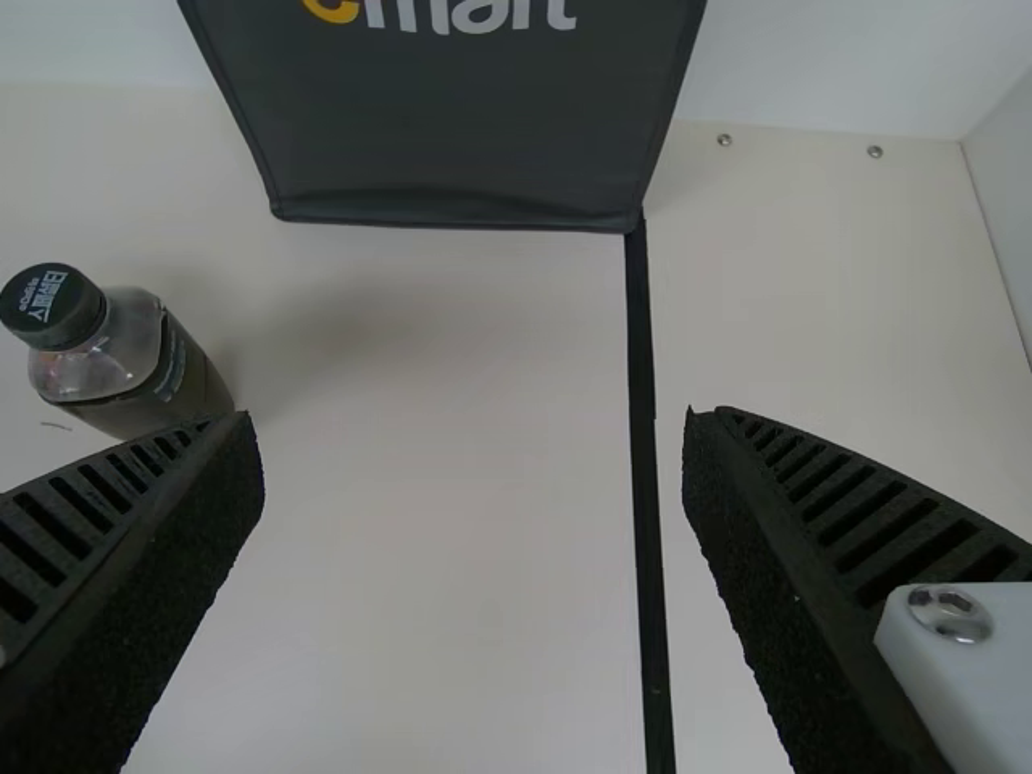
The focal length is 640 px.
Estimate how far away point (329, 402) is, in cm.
44.9
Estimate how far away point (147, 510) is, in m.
0.09
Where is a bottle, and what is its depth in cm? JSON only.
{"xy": [120, 353], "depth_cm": 31.6}
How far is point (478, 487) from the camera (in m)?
0.43
